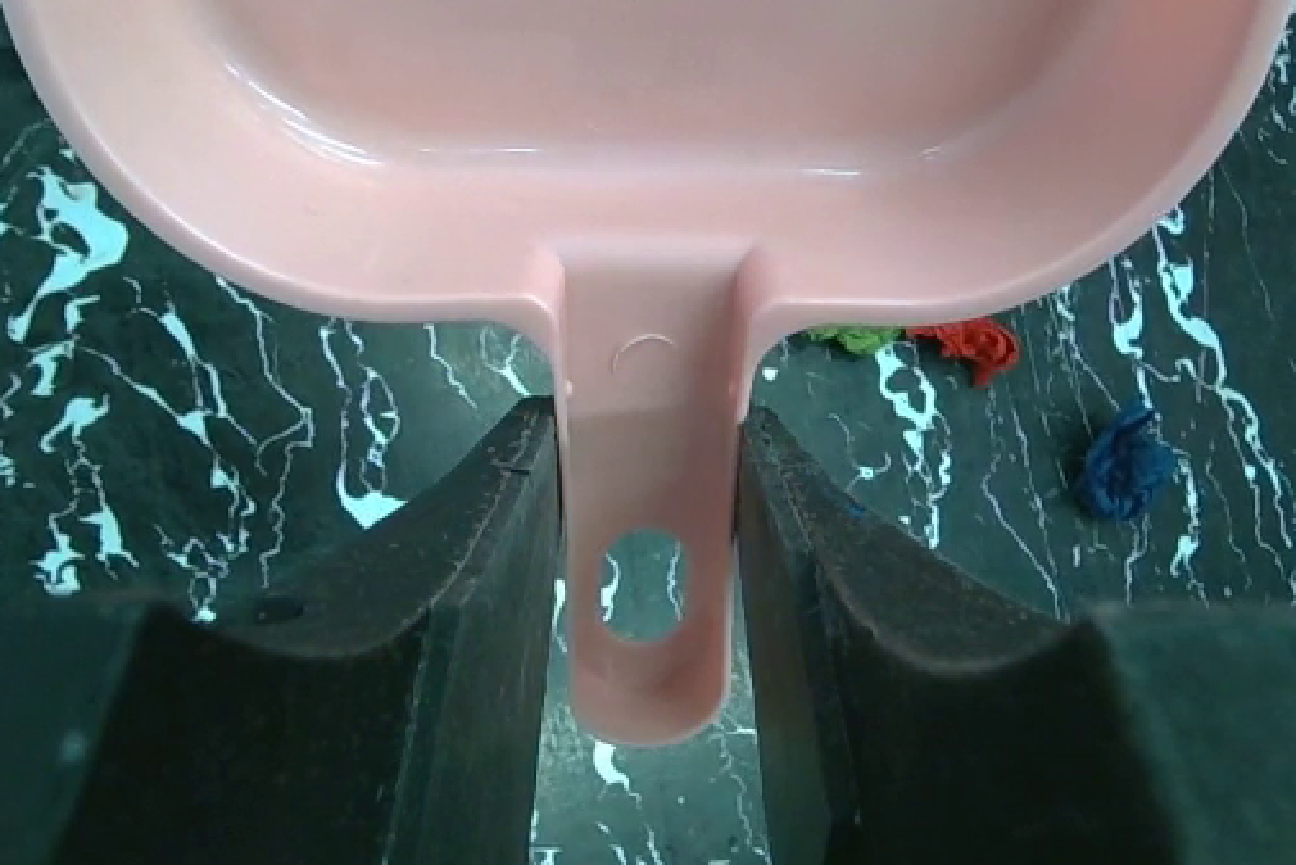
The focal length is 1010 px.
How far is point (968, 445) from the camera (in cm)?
43.2
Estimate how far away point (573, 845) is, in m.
0.345
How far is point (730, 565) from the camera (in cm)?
15.0
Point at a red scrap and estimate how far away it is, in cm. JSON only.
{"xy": [979, 342], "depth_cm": 42.3}
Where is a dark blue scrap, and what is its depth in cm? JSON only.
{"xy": [1127, 460], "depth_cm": 43.6}
